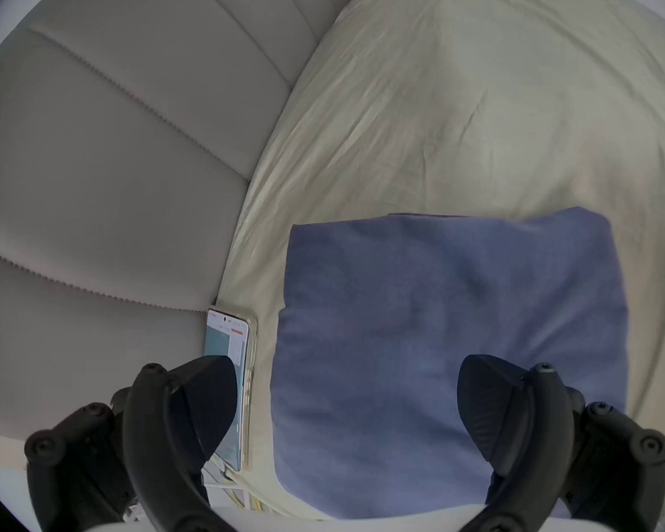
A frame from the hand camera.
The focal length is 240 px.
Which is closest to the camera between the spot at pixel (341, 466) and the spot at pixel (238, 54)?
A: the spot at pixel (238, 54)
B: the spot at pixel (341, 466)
B

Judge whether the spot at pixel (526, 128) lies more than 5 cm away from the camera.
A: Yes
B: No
A

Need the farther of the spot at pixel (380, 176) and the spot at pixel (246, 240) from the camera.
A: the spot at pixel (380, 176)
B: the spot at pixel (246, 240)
B

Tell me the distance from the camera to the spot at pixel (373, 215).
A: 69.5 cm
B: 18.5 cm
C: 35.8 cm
B

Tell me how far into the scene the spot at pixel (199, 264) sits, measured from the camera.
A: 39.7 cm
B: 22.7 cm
B

